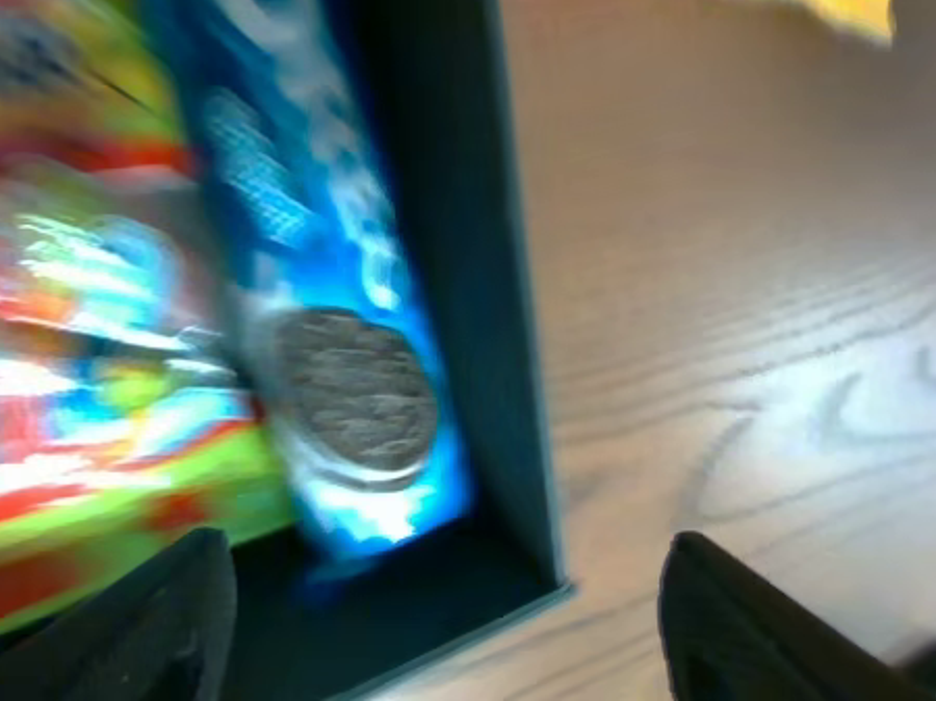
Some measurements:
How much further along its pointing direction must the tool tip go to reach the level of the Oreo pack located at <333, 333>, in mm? Along where the gripper points, the separation between its tips and the Oreo pack located at <333, 333> is 64 millimetres.
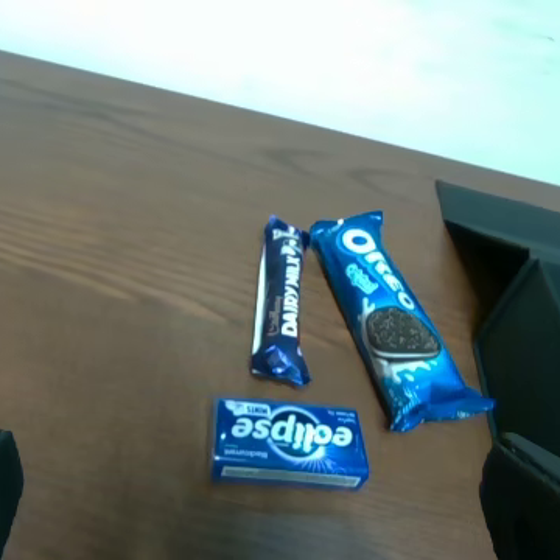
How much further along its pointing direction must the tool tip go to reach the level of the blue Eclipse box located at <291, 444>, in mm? Along where the gripper points, the separation between its tips and the blue Eclipse box located at <291, 444> is 115 millimetres.
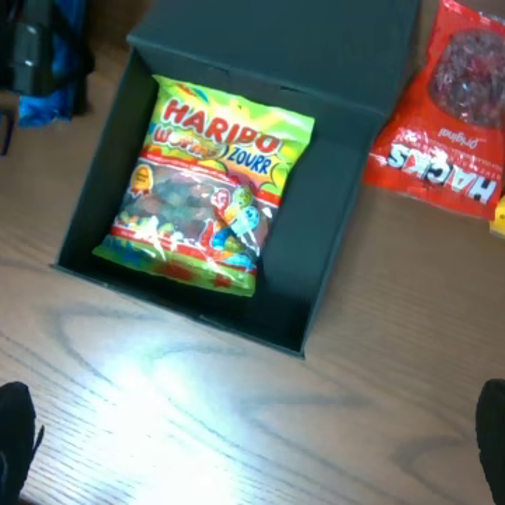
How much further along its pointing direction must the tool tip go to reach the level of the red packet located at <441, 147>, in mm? Along where the gripper points, the separation between its tips and the red packet located at <441, 147> is 299 millimetres.
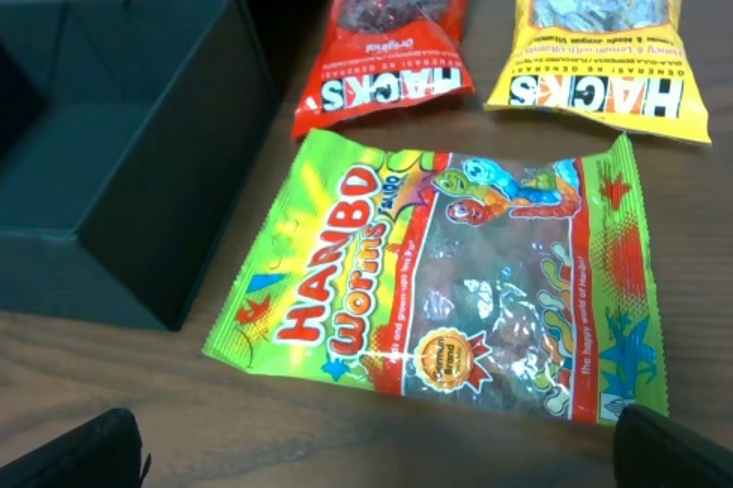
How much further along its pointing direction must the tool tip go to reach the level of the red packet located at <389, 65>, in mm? Along where the gripper points, the separation between its tips and the red packet located at <389, 65> is 252 millimetres.
